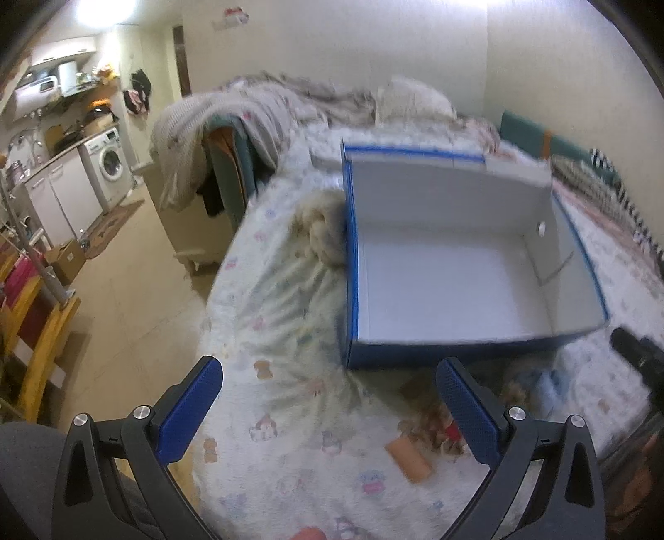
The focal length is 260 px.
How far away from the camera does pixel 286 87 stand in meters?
1.177

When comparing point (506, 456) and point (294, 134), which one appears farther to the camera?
point (294, 134)

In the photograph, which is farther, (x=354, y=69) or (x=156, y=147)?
(x=354, y=69)

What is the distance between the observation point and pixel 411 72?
1.213 metres

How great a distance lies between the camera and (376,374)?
269 millimetres

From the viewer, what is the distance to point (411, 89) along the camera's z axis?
37.63 inches

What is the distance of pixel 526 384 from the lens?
195 millimetres

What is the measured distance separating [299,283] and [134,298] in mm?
1161

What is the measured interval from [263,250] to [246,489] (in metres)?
0.337

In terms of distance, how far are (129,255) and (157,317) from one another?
0.707 metres

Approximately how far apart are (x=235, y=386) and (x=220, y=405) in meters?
0.028

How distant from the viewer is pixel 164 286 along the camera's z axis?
1068mm

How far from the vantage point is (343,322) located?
0.316 meters

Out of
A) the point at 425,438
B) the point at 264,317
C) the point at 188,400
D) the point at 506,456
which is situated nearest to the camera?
the point at 506,456

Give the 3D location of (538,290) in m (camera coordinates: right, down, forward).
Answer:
(0.341, 0.014, 0.315)

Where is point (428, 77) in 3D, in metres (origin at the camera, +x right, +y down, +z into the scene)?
(0.671, -1.394, 1.226)

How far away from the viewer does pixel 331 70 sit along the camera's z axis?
120.6cm
